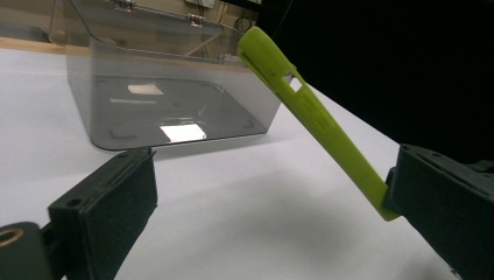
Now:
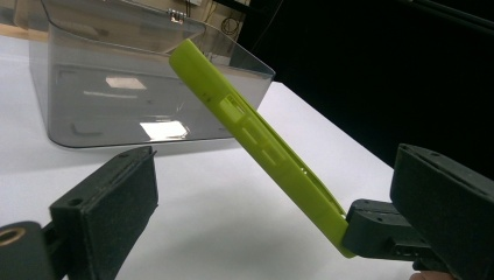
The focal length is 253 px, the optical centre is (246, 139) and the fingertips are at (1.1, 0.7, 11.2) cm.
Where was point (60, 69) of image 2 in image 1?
[96, 79]
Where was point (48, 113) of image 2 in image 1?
[90, 120]
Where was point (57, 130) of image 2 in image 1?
[98, 135]
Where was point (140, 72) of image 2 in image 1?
[167, 77]
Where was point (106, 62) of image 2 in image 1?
[137, 69]
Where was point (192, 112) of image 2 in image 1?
[215, 113]
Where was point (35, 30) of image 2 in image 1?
[72, 46]
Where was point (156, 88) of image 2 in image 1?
[181, 91]
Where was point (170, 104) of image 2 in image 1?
[194, 106]
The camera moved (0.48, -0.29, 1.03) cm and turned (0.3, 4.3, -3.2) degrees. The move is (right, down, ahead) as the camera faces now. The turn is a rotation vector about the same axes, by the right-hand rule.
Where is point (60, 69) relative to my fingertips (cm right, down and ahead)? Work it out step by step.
In image 1: (96, 79)
Lens distortion: small, but there's too little parallax to triangulate reliably
Depth by eye ≈ 17.3 cm
Right of the camera ≈ -12.9 cm
Down from the camera ≈ -4.8 cm
Offset = (right, down, depth) - fingertips = (-12.9, -4.8, 17.3) - (1.1, 0.7, 11.2) = (-14.0, -5.5, 6.1) cm
Between the fingers? no
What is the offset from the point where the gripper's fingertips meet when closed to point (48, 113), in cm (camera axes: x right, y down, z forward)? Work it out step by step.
In image 1: (90, 120)
Lens distortion: small
Without the rotation = (90, 120) rotated by (-0.3, -4.3, 3.2) degrees = (64, 111)
Disparity in x = 64 - 48 = 16 px
Pixels from centre = 64 - 246 = -182 px
Depth = (focal length · move right - pixels from centre · move ahead) / disparity = (253 · 0.48 - (-182) · 1.03) / 16 = (121.44 - (-187.46)) / 16 = 308.9 / 16 = 19.3 cm
Right of the camera ≈ -15.3 cm
Down from the camera ≈ -2.0 cm
Offset = (right, down, depth) - fingertips = (-15.3, -2.0, 19.3) - (1.1, 0.7, 11.2) = (-16.4, -2.7, 8.1) cm
Between the fingers? no
